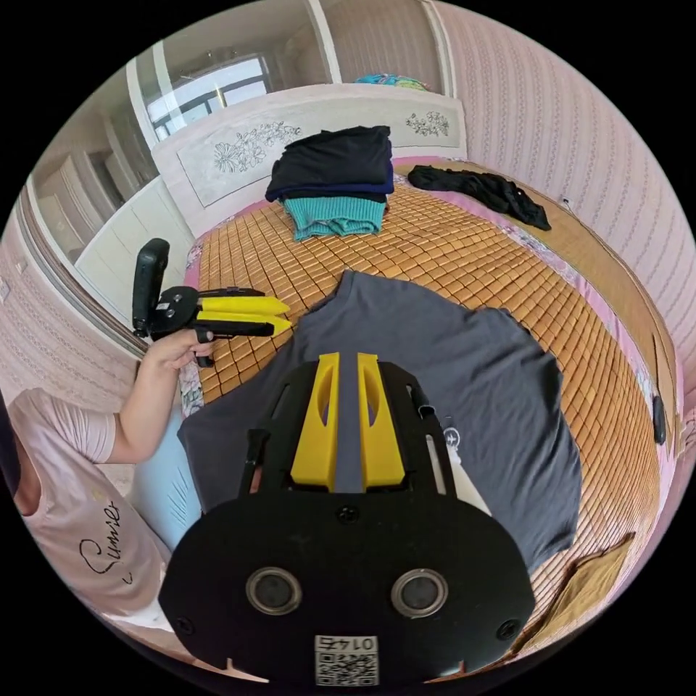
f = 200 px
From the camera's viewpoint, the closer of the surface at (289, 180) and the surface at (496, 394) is the surface at (496, 394).
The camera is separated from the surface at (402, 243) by 39.0 cm.
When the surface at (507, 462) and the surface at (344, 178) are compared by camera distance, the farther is the surface at (344, 178).
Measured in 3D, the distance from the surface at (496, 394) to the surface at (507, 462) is 9.2 cm.
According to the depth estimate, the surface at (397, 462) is 6.2 cm from the camera.
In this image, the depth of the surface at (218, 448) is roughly 23.9 cm.
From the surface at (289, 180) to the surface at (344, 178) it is 12.6 cm.
